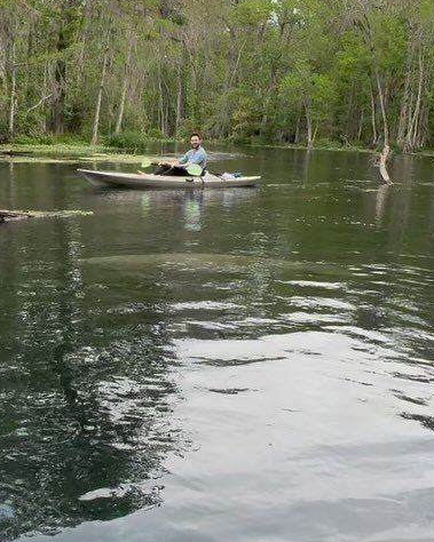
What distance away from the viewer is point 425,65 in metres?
51.0

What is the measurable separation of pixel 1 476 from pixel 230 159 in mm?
34564

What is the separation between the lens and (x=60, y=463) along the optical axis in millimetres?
3889

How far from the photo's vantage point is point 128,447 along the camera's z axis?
4156mm

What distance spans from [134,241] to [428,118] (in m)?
52.3

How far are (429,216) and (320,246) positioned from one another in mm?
5268

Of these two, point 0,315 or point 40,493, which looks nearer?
point 40,493

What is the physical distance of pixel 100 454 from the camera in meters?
4.02

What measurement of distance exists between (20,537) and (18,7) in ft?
92.8

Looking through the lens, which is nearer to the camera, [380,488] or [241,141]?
[380,488]

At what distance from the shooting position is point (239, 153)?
45001mm

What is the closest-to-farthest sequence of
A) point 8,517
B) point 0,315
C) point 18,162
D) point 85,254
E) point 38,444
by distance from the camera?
point 8,517 → point 38,444 → point 0,315 → point 85,254 → point 18,162

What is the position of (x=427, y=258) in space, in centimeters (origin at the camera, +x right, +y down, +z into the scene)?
(320, -19, 1079)

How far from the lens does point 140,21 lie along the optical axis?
31.0m

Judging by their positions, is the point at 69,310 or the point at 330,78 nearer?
the point at 69,310

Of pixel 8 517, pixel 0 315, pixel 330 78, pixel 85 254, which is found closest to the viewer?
pixel 8 517

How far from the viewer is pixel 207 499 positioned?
368 centimetres

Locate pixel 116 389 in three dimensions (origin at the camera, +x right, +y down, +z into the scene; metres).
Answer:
(-0.75, 0.88, 5.05)

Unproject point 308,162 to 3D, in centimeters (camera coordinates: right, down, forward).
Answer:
(473, -566, 3631)

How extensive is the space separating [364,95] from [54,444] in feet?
191

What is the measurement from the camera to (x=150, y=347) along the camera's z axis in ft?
19.8

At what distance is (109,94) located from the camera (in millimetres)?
36676

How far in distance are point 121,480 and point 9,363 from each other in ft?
6.68
